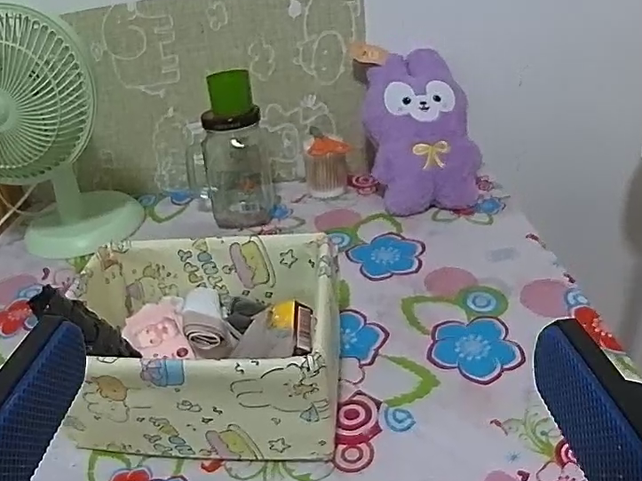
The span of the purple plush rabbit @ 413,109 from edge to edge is 4.7 inches.
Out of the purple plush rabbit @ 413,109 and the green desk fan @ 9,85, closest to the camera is the green desk fan.
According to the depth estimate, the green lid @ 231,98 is 24.7 inches from the camera.
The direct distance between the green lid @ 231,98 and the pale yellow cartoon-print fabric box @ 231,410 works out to 15.5 inches.
